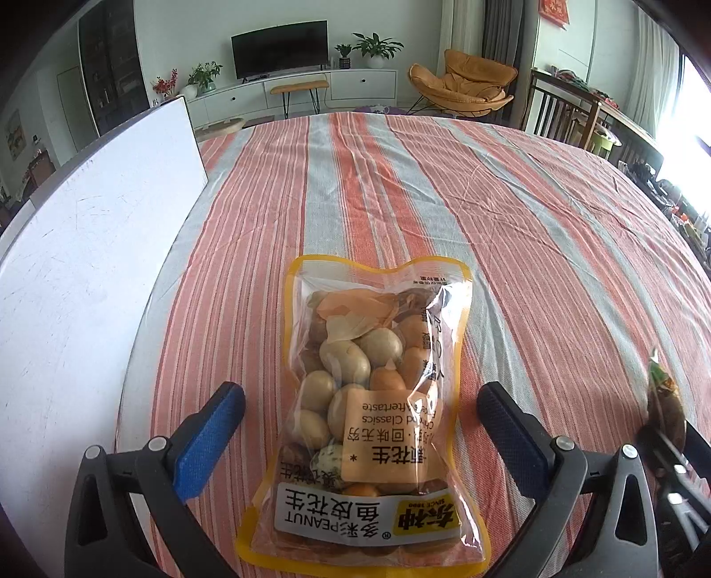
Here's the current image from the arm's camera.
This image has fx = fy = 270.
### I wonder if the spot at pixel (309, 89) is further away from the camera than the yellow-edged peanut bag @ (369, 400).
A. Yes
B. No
A

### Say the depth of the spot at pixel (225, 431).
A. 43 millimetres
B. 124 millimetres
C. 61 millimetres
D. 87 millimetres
D

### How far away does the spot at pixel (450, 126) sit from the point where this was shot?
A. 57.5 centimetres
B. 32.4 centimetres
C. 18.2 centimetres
B

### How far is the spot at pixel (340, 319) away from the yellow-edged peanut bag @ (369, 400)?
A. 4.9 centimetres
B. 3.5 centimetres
B

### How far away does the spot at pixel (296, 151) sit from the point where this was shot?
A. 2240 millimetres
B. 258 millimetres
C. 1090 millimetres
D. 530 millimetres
B

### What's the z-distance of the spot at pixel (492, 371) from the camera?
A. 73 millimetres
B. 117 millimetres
B

